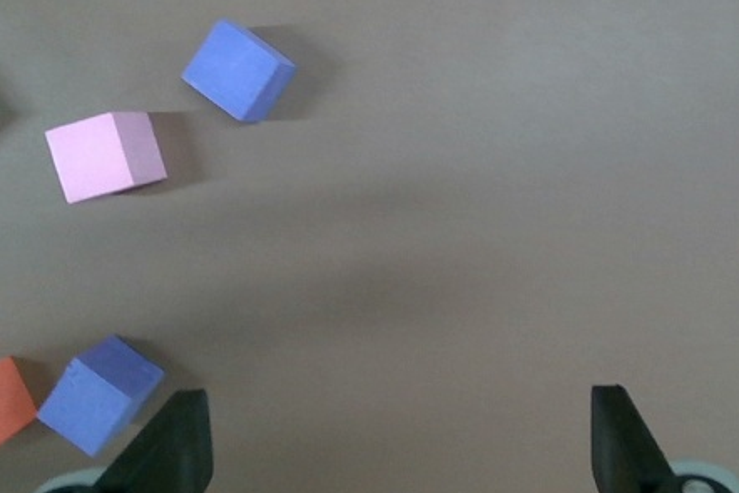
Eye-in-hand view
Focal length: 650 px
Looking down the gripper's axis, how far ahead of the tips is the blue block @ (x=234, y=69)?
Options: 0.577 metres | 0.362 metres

0.362 metres

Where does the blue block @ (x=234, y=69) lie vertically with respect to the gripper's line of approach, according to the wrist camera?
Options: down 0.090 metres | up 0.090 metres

up 0.090 metres

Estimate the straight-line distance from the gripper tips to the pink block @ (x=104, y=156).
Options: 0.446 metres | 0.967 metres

0.446 metres

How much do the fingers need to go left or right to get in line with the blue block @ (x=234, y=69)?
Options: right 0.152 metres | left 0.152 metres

left 0.152 metres

